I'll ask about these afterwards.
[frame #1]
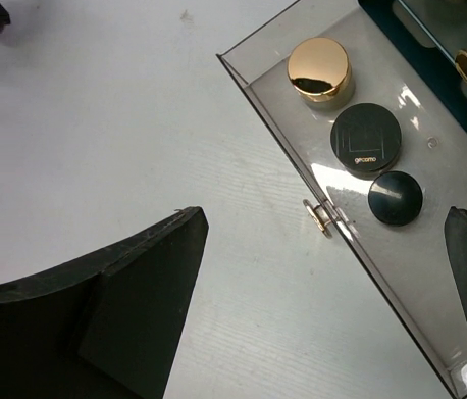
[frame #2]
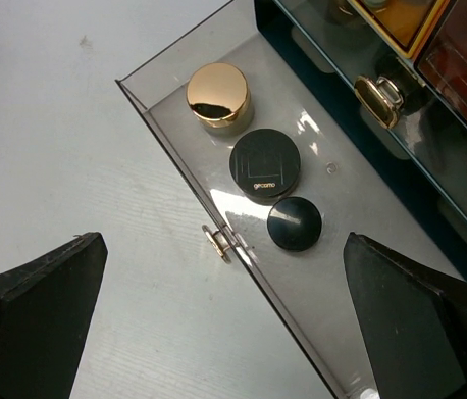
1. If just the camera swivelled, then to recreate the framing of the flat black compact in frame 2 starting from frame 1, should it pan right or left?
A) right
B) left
A)
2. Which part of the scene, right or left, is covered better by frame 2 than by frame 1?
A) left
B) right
B)
